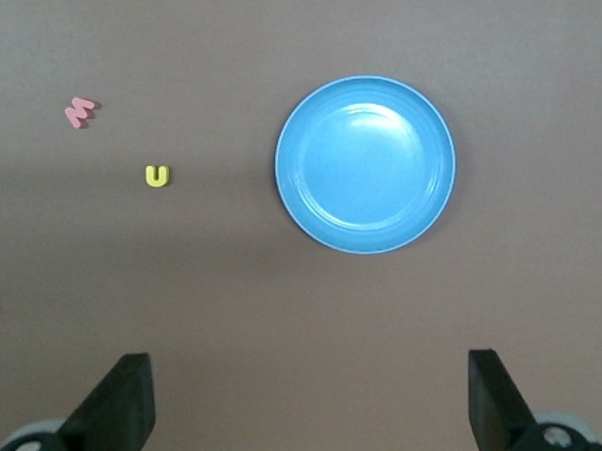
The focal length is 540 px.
(1) Determine if the end effector, advanced 0.9m along its pointing direction, would still be short of the plate at x=364, y=165. Yes or no?
Solution: No.
(2) Give me the side offset to the plate at x=364, y=165, measured from the fingertips.
Solution: 0.034m to the right.
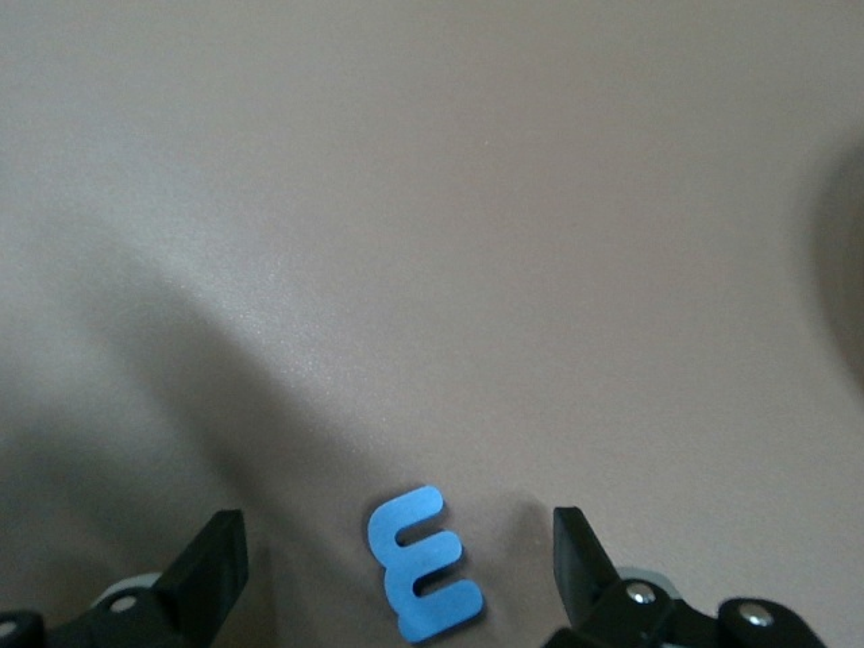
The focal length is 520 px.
(3) Give me the side offset to the small blue letter at x=427, y=614, measured from the fingertips.
Solution: 0.008m to the right.
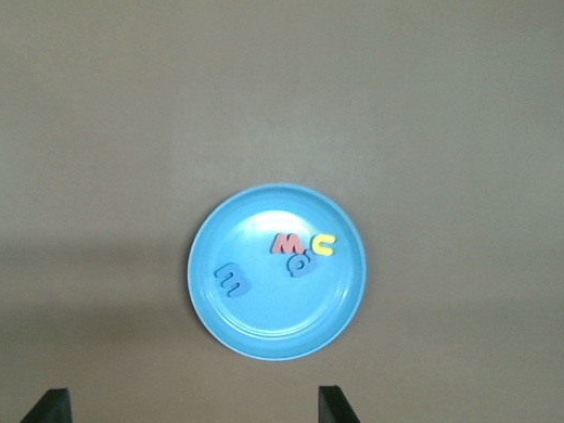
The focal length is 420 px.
(4) Give me the side offset to the light blue plate at x=280, y=304, measured from the fingertips.
Solution: 0.079m to the right.
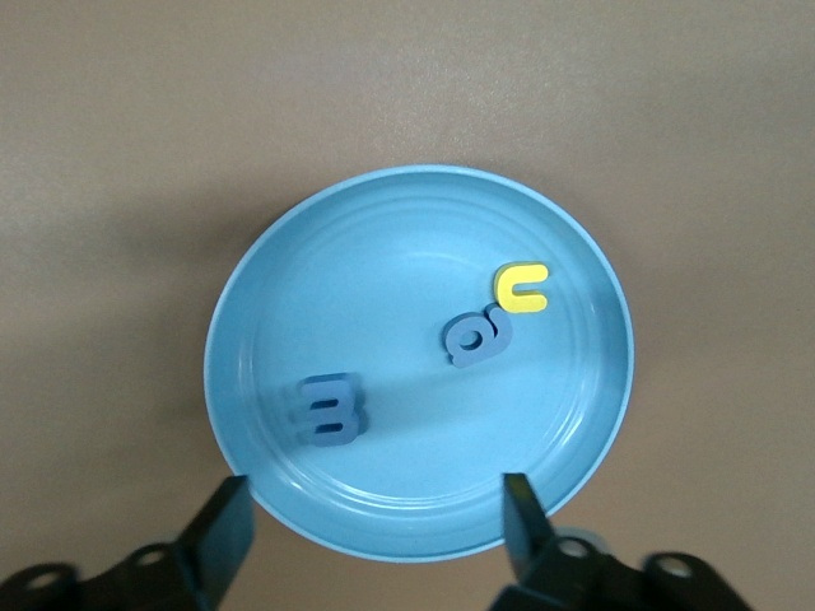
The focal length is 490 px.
(5) Give me the side offset to the light blue plate at x=352, y=285, measured from the fingertips.
Solution: 0.016m to the left.
